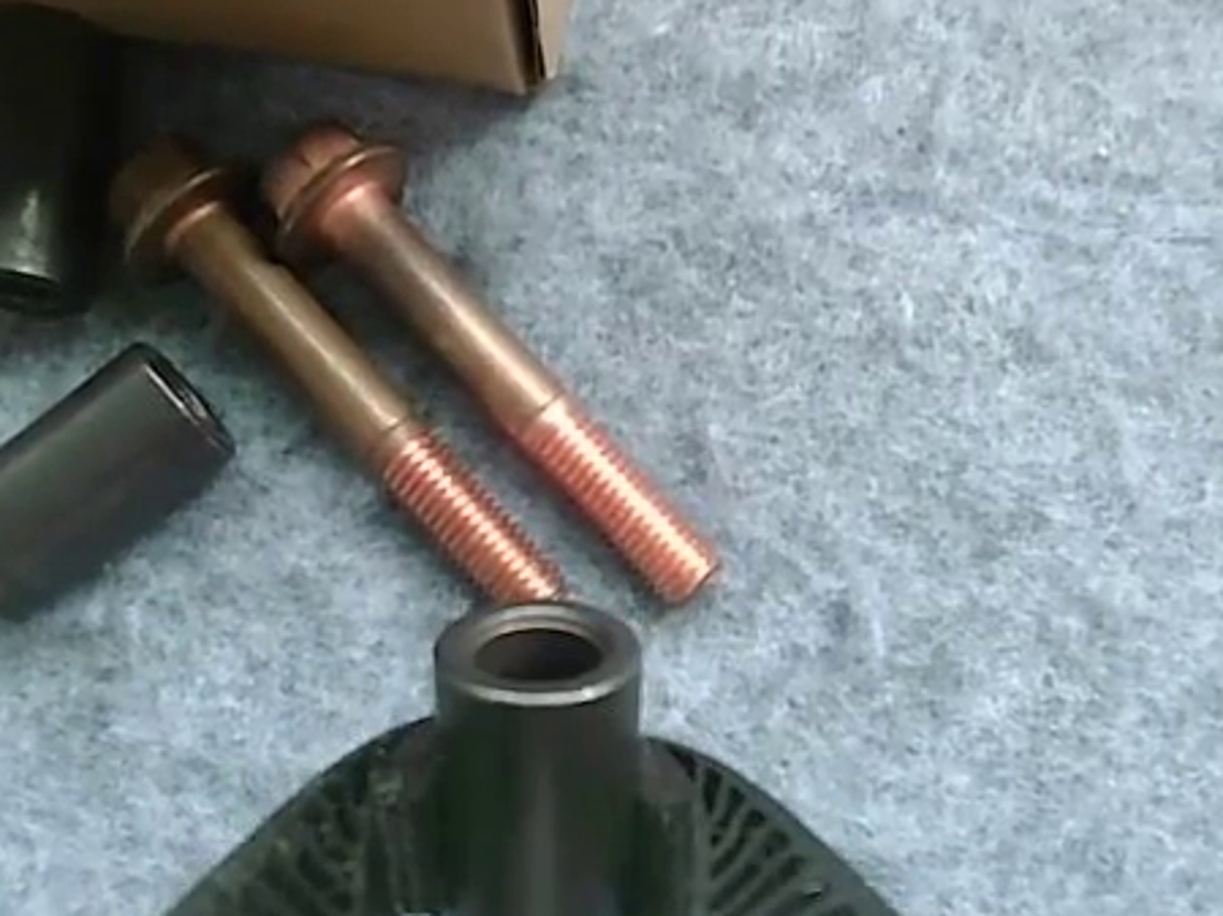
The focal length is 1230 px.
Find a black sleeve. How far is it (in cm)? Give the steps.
Location: (536, 732)
Edges: (449, 810), (637, 804)
Size in pixels = sqrt((637 - 449)^2 + (810 - 804)^2) = 188 px
Real size: about 1.7 cm
Depth = focal length * real size / size in pixels = 1230 * 1.7 / 188 = 11.1 cm
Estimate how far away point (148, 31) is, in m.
0.159
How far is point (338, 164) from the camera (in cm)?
15.0
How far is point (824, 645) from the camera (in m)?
0.156
